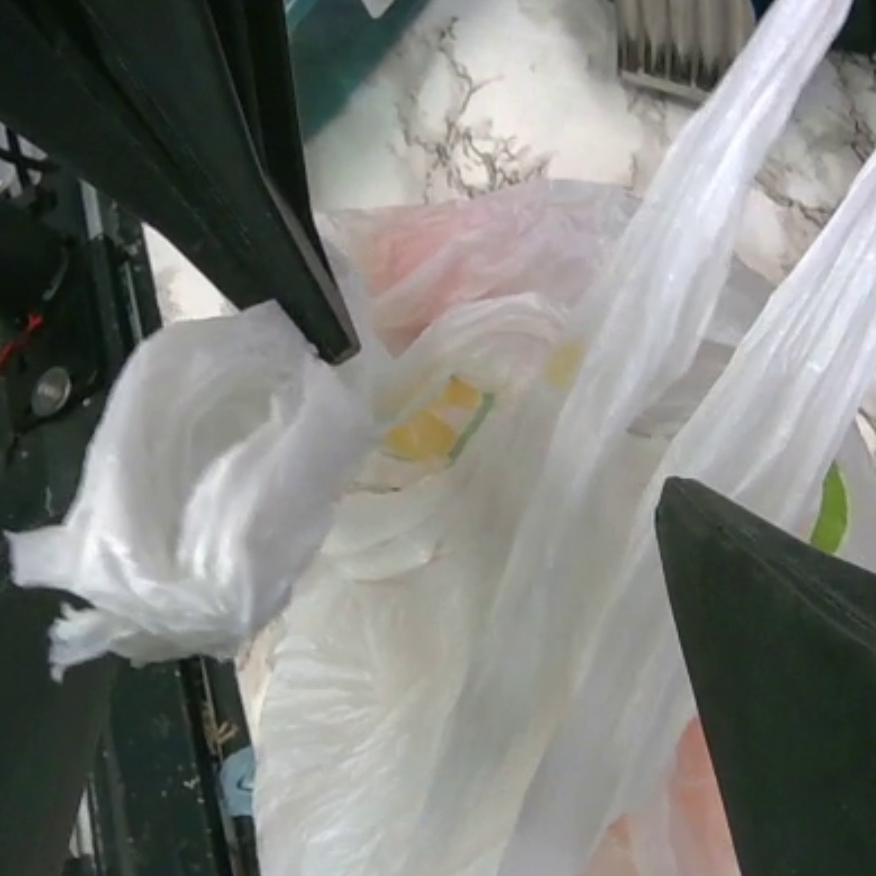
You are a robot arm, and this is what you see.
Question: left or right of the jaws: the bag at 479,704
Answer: Right.

